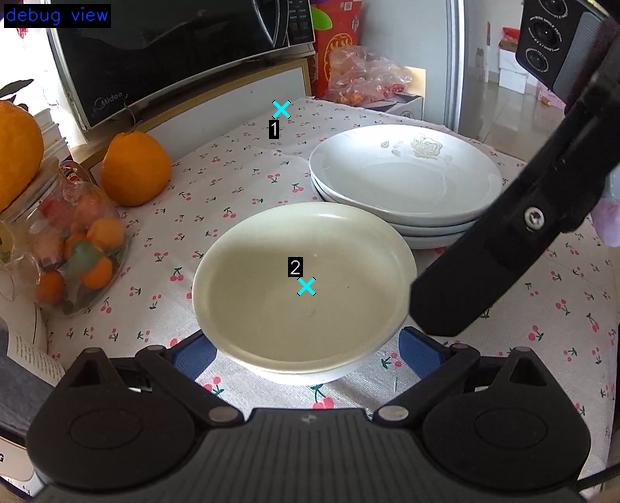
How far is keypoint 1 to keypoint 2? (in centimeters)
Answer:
42.9
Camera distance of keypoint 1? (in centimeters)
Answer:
47.0
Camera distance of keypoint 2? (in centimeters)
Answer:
15.9
